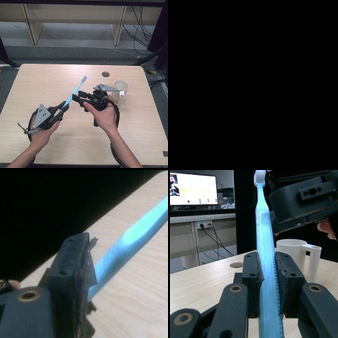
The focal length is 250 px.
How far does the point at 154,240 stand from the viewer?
400 millimetres

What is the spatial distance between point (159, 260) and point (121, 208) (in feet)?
0.671

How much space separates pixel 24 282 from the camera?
465 mm

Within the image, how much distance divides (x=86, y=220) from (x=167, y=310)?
37.90 inches

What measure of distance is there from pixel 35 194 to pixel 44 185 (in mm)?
58

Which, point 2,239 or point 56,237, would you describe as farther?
point 56,237

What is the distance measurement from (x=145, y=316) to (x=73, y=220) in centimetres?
91.6

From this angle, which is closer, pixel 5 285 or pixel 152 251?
pixel 5 285

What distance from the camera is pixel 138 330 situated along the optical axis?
0.958ft

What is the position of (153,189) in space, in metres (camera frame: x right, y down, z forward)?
(0.154, -0.144, 0.537)

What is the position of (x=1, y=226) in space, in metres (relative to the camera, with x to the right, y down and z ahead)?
(-0.308, -0.107, 0.988)

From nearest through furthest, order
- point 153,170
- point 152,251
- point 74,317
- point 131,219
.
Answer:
point 74,317, point 152,251, point 131,219, point 153,170

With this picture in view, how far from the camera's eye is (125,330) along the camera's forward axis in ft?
0.985

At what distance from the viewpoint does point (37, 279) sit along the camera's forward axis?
0.457m

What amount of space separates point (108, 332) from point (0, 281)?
0.169m

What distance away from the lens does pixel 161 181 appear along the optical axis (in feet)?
1.794

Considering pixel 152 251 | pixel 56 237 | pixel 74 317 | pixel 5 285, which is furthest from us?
pixel 56 237

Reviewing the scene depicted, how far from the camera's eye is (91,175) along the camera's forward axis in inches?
47.02

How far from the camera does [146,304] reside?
312mm

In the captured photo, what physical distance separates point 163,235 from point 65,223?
31.34 inches

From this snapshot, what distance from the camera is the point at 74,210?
1.171 metres

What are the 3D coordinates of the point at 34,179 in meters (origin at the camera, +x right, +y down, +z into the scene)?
(-0.199, -0.300, 1.024)
